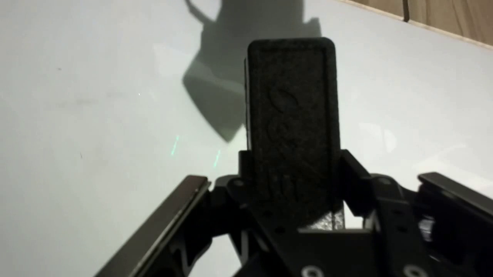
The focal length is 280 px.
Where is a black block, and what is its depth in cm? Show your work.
Pixel: (292, 115)
Edges: (247, 133), (339, 133)
Apparent size = 339 - 247 = 92 px
True size ≈ 4.9 cm
Depth = focal length · true size / apparent size = 280 · 4.9 / 92 = 14.9 cm
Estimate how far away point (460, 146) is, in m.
0.394
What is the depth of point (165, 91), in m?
0.325
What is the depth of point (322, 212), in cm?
14.4
